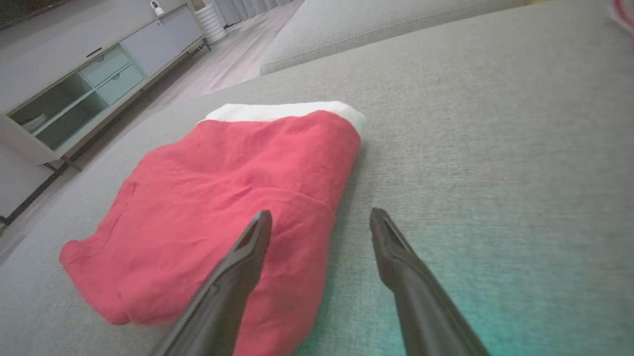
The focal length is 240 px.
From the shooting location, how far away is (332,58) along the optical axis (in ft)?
1.044

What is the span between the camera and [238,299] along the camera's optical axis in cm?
7.0

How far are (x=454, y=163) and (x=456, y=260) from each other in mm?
57

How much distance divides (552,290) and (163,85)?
313.0 cm

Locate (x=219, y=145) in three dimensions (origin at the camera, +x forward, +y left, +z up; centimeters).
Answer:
(17.1, 6.9, 3.7)

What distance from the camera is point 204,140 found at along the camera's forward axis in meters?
0.176

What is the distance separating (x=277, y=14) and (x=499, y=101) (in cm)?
341.1

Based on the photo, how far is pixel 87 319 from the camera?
0.183 metres

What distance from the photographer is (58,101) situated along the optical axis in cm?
154.7

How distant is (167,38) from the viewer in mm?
2248

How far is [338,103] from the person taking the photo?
156 millimetres

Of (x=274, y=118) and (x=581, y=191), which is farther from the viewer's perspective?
(x=274, y=118)

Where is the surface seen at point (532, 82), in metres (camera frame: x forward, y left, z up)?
(0.154, -0.141, 0.075)

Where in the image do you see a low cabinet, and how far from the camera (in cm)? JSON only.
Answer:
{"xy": [89, 84], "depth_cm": 169.3}

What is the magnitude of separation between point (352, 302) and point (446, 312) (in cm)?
6.1

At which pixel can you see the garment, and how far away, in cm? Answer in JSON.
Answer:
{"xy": [223, 197], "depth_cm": 14.4}

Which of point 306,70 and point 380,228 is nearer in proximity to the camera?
point 380,228

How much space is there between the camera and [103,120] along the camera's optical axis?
1.798 meters

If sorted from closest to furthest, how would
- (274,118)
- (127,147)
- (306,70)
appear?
(274,118), (306,70), (127,147)
